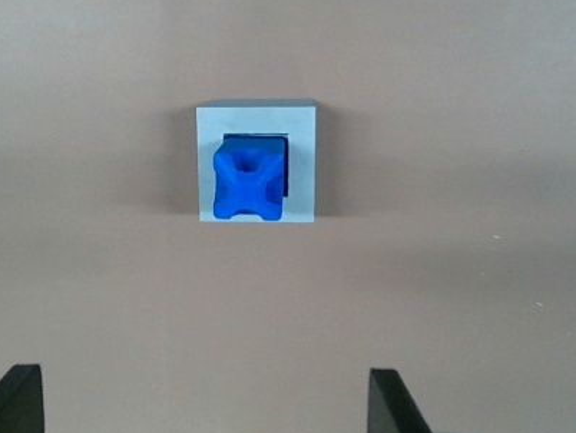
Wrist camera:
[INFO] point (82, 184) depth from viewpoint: 50.7 centimeters.
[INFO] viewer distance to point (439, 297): 53.9 centimeters.
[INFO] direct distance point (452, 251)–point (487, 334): 9.2 centimeters.
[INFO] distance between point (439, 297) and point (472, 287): 3.2 centimeters.
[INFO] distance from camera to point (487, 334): 54.9 centimeters.
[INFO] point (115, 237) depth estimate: 52.1 centimeters.
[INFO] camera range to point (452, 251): 52.6 centimeters.
